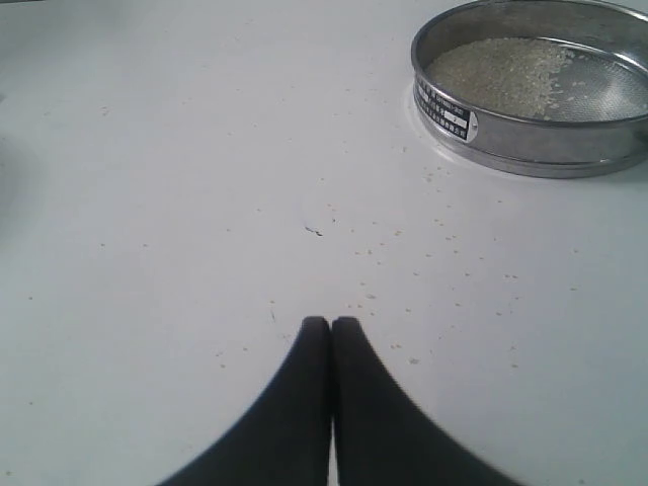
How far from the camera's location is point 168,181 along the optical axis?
1.227 feet

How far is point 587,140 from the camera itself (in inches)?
12.50

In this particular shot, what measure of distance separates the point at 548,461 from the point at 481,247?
0.126 metres

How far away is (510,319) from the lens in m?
0.266

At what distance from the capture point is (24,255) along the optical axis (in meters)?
0.326

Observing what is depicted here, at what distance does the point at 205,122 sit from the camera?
0.432 metres

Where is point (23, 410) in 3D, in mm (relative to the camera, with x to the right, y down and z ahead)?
(-146, 93, 247)

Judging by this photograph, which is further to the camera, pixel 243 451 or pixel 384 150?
pixel 384 150

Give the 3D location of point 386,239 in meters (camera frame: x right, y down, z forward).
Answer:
(0.041, 0.012, 0.316)

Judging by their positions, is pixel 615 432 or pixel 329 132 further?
pixel 329 132

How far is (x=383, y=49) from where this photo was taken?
508mm

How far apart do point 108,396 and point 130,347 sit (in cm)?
2.8

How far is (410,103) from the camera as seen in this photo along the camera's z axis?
43.0 centimetres

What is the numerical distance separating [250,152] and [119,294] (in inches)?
6.00

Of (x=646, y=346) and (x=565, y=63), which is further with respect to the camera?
(x=565, y=63)

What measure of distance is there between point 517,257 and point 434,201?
6.7cm

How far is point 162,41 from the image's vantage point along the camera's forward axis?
22.09 inches

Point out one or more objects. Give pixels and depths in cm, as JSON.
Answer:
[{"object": "table", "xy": [425, 263], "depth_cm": 29.9}, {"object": "sieve", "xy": [537, 85], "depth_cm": 42.1}]
